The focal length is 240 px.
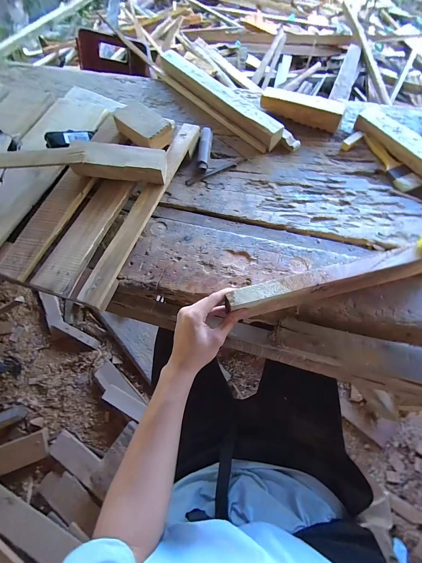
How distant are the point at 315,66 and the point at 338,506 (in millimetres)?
1843

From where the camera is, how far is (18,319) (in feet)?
3.822

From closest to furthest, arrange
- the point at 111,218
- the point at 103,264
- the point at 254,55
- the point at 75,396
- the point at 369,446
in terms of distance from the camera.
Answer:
the point at 103,264 < the point at 111,218 < the point at 369,446 < the point at 75,396 < the point at 254,55

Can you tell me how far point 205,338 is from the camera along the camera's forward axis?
351mm

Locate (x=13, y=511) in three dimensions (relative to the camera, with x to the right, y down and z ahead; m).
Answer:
(-0.677, 0.787, 0.832)

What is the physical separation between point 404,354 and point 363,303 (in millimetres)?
94

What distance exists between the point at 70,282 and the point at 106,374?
0.749 metres

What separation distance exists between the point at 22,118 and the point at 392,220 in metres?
0.874

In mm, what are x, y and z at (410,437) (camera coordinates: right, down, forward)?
(733, 575, 891)

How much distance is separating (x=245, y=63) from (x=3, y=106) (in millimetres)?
1338

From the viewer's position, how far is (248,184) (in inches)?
21.76

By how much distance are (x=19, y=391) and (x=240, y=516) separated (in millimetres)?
1122

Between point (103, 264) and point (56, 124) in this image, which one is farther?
point (56, 124)

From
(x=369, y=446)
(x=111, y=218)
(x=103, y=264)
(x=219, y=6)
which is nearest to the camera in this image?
(x=103, y=264)

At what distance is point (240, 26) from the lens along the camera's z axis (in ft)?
5.120

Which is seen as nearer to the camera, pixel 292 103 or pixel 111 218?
pixel 111 218

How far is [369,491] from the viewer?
43.2 centimetres

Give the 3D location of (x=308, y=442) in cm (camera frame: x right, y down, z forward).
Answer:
(19.2, 31.7, 47.8)

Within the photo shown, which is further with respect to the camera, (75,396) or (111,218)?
(75,396)

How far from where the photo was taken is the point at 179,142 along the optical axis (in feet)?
1.802

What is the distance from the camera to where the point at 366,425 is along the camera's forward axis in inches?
36.06

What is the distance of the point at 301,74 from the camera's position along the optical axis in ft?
4.321

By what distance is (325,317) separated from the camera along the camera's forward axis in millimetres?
425
